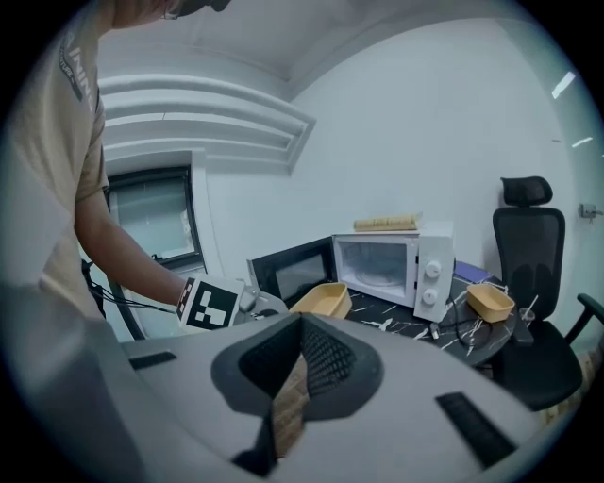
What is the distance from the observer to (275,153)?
1.45m

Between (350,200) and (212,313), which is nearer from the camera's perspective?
(212,313)

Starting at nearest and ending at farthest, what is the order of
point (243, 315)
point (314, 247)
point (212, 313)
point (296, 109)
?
point (212, 313) → point (243, 315) → point (314, 247) → point (296, 109)

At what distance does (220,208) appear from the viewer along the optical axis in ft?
3.58

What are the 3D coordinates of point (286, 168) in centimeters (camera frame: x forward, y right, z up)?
(153.9, -19.6, 83.9)

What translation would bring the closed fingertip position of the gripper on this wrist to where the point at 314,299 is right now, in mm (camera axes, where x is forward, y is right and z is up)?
(229, 35, -92)

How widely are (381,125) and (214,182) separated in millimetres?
1387

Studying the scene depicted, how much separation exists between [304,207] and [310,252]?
3.366ft

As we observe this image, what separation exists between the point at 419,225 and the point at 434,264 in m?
0.15

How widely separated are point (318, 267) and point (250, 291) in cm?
40.6

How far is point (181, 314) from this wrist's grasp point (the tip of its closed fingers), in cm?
13.3

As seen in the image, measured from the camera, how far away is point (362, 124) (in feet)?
2.84

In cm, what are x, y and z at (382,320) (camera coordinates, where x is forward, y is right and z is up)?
(37.7, 24.8, -24.9)

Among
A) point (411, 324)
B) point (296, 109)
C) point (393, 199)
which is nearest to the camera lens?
point (411, 324)

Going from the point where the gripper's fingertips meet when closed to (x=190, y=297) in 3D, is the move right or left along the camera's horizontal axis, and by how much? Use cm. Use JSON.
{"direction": "left", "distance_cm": 11.7}

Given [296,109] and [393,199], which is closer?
[393,199]

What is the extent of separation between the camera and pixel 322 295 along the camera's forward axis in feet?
1.13

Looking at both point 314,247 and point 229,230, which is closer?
point 314,247

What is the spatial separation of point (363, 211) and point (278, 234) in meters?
0.85

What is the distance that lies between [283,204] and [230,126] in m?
0.93

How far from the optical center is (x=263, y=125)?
1.21 m

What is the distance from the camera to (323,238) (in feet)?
1.87

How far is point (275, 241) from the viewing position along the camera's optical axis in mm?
1429

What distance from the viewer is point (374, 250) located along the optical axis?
69.9 cm

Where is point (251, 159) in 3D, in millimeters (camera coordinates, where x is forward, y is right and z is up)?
(1274, -521, 814)

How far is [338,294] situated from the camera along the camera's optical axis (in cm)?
32.9

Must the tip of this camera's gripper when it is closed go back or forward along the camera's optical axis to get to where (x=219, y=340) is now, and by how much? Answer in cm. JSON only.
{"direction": "back", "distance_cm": 5.1}
